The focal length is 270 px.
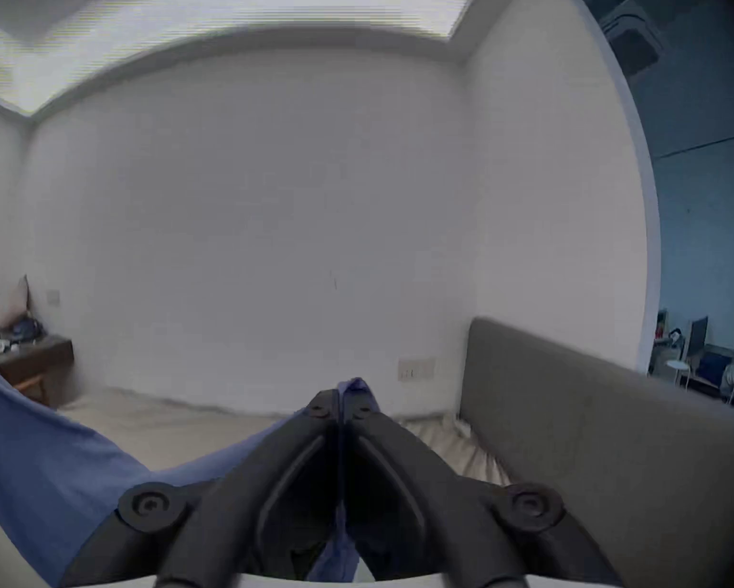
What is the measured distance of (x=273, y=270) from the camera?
1.12 m

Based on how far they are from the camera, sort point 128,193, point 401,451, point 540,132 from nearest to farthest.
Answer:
point 401,451, point 540,132, point 128,193

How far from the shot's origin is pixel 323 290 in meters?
1.16

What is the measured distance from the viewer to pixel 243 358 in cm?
113.8

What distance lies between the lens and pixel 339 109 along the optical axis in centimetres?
108.5

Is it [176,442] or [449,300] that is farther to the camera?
[449,300]

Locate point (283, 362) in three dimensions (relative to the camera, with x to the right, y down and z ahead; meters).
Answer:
(-0.370, 0.313, 1.164)

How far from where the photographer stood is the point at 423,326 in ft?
4.04

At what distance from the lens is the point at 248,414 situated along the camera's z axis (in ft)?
3.78

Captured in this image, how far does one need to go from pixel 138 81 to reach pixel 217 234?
1.23 meters

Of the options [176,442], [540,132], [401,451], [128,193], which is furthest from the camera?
[128,193]

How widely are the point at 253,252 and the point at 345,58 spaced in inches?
43.82

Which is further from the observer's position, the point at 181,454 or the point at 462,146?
the point at 462,146

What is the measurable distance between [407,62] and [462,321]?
1381 millimetres

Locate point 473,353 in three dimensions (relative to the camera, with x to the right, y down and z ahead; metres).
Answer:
(0.490, 0.275, 1.176)

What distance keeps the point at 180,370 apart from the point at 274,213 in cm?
90.4

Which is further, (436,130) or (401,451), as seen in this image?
(436,130)

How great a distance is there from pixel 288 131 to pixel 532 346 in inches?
51.67

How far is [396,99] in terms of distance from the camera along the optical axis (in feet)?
3.65

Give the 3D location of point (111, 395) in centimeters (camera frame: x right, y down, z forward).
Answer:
(-135.2, 57.5, 95.5)

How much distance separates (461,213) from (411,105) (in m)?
0.59

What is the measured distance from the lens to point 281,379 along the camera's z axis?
1.17 m

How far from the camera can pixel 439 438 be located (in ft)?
3.53
